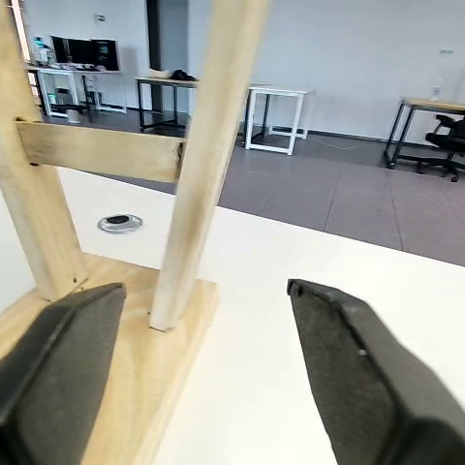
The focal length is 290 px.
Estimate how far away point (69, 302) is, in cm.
7.4
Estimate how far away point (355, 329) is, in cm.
6.3
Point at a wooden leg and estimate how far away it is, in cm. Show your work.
Position in the image: (201, 188)
Opposite edges: (184, 159), (225, 167)
Apparent size = √((225 − 184)² + (167 − 159)²) = 42 px
Actual size ≈ 2.3 cm
Distance = focal length × actual size / apparent size = 290 × 2.3 / 42 = 15.9 cm
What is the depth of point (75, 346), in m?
0.069
